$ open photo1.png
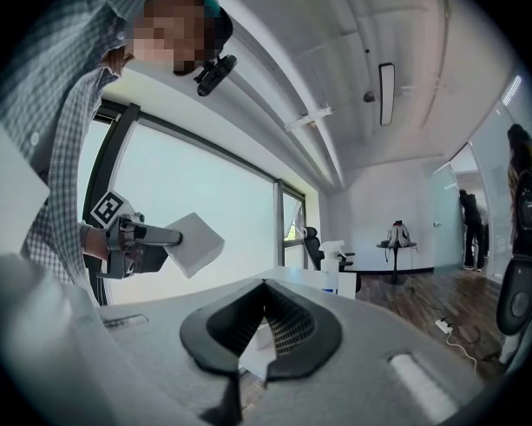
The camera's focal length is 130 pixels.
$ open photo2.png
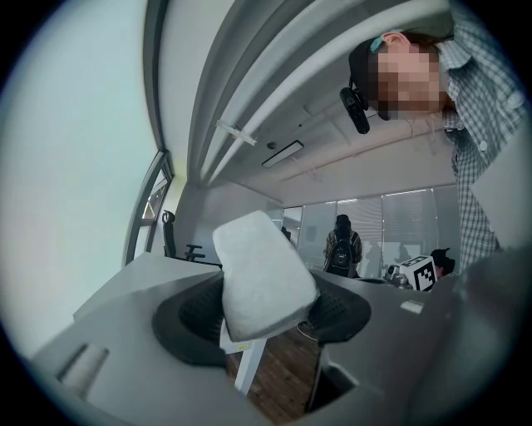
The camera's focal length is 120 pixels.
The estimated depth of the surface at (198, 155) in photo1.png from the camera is 1.0 m.
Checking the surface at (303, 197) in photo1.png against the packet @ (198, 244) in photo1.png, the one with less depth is the packet @ (198, 244) in photo1.png.
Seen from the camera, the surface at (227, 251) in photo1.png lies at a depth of 1.1 m.
